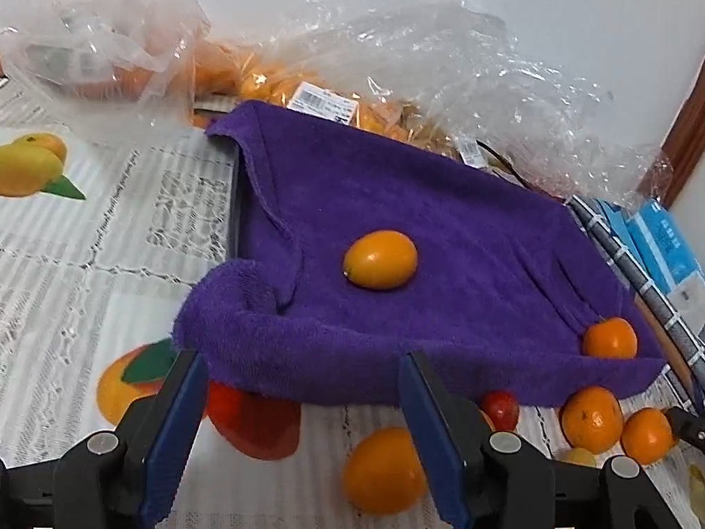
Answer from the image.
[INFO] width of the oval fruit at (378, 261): 41 mm.
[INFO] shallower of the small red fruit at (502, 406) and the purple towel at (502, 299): The small red fruit.
